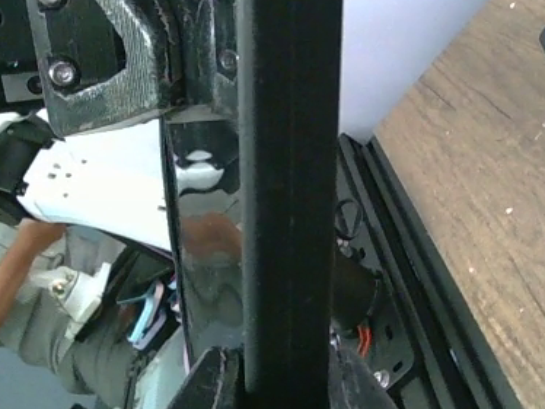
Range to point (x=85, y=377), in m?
Roughly 1.459 metres from the viewpoint.
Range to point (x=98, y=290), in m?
Roughly 1.405 metres from the viewpoint.
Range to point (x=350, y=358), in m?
Roughly 0.088 metres from the viewpoint.
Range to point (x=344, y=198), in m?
Roughly 0.675 metres from the viewpoint.
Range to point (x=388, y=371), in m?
Roughly 0.456 metres from the viewpoint.
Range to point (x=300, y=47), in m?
Roughly 0.064 metres from the viewpoint.
